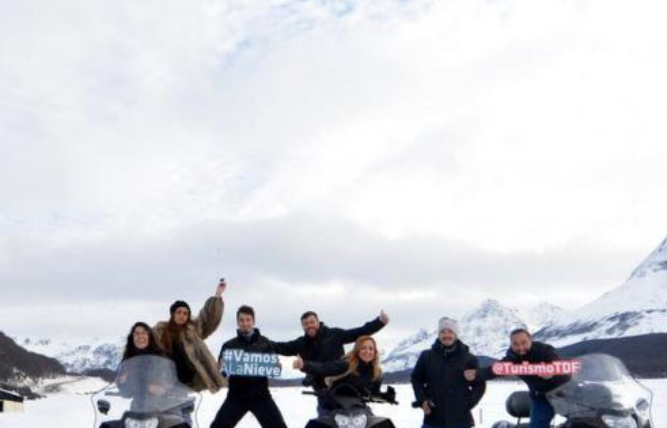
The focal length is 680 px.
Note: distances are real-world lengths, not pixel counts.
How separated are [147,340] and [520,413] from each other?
384 centimetres

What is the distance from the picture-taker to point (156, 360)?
573 cm

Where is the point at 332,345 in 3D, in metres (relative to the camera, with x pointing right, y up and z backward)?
(-0.03, -1.32, -6.83)

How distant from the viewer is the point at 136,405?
5425mm

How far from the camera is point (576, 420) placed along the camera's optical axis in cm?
606

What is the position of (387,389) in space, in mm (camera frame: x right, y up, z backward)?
(498, -1667, -6513)

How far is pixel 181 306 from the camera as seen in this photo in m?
6.20

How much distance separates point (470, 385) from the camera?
6708 mm

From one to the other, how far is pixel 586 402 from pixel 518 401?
3.89 feet

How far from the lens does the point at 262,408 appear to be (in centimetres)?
647

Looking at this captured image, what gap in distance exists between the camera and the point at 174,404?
18.3ft

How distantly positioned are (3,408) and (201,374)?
33.6 m

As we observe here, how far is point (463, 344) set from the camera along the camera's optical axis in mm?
6871

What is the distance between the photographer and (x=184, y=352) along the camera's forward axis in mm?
6042

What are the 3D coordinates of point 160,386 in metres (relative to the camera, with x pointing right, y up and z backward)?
(-1.46, -1.46, -5.58)
